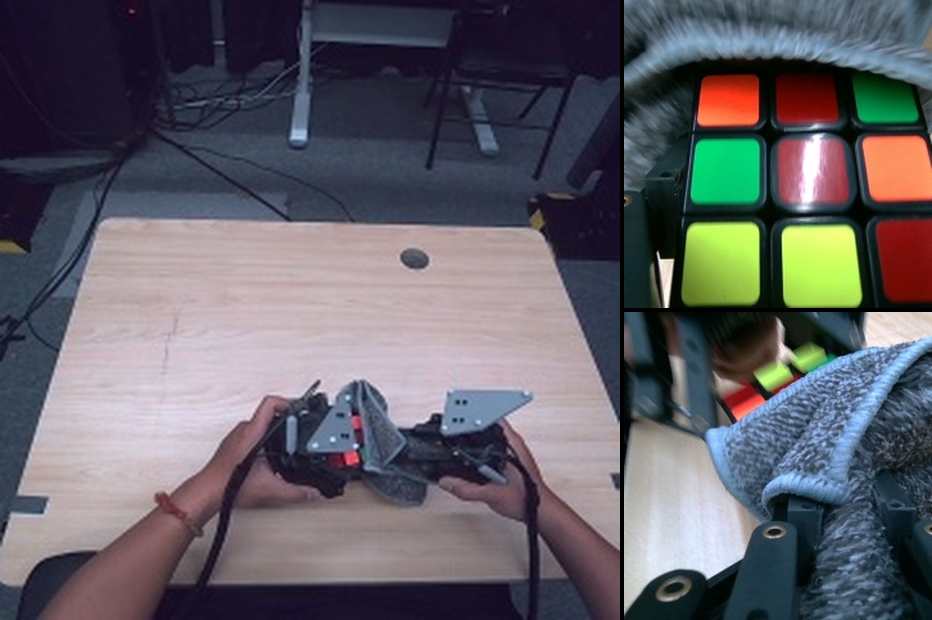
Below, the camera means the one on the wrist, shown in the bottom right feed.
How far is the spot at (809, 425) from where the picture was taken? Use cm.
9.1 centimeters

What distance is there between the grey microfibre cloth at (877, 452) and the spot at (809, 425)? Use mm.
24 millimeters

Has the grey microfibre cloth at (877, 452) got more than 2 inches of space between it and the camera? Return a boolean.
true

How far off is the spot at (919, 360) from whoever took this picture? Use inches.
3.6 inches

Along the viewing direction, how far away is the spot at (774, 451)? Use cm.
9.4 centimeters

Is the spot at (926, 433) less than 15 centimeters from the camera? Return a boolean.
true

